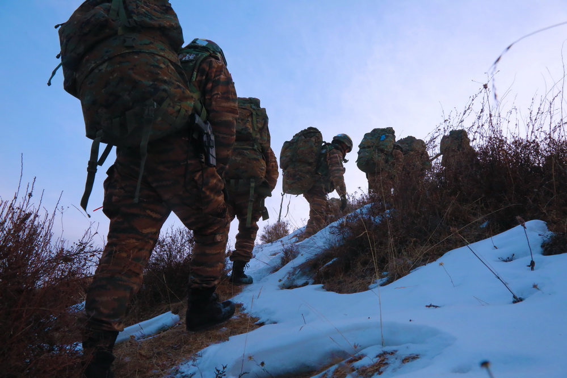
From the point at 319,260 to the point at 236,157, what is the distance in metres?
1.43

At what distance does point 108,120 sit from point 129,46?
16.3 inches

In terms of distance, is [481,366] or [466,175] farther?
[466,175]

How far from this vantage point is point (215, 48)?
8.11 ft

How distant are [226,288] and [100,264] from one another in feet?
6.36

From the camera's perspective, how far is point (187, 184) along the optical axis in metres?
2.13

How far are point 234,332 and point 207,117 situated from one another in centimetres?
153

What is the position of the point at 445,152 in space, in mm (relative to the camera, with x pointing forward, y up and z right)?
(3760, 392, 1765)

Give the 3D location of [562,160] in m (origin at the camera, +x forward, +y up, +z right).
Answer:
(2.80, 0.23, 2.26)

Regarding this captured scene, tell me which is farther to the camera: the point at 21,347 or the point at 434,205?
the point at 434,205

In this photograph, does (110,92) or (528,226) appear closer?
(110,92)

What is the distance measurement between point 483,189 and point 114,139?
9.84 feet

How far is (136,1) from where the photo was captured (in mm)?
1945

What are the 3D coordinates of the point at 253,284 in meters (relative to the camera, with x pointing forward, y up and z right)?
(4.04, -1.11, -0.35)

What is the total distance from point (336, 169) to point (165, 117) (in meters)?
5.08

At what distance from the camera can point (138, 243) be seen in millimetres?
2061

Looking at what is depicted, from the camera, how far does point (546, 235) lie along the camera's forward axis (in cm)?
212

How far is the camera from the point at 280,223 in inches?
410

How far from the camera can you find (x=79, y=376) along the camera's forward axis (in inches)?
61.0

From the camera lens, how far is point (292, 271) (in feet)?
12.2

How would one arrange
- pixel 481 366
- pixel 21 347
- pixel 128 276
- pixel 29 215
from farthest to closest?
1. pixel 128 276
2. pixel 29 215
3. pixel 21 347
4. pixel 481 366

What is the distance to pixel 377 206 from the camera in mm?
3771

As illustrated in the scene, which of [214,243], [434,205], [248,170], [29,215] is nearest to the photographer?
[29,215]
